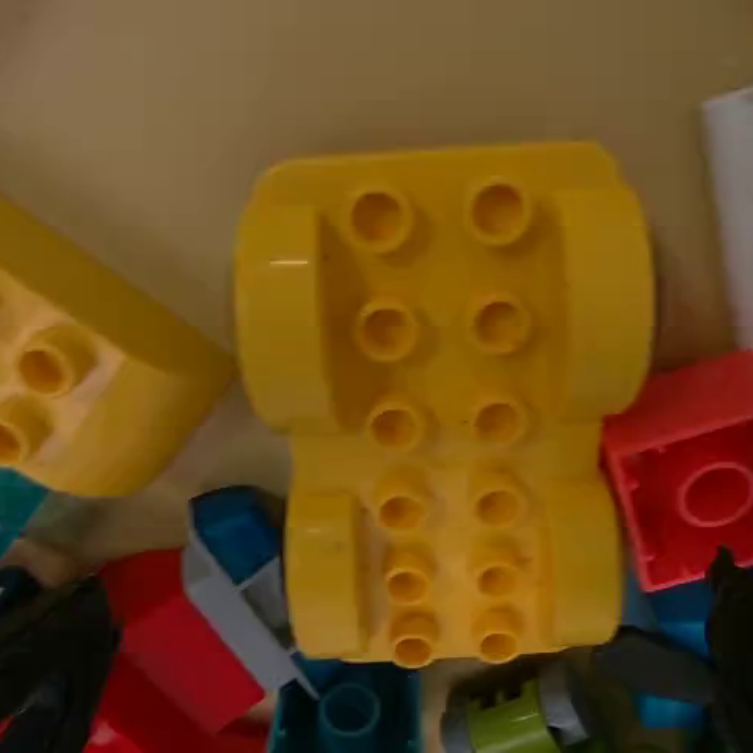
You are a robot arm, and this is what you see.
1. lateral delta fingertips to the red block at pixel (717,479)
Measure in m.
0.054 right
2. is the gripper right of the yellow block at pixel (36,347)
yes
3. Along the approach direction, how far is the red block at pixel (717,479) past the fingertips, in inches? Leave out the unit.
0.8
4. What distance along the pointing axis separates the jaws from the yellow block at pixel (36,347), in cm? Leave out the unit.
1.3
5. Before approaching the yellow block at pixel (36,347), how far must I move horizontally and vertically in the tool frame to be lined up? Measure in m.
0.056 left; 0.038 up
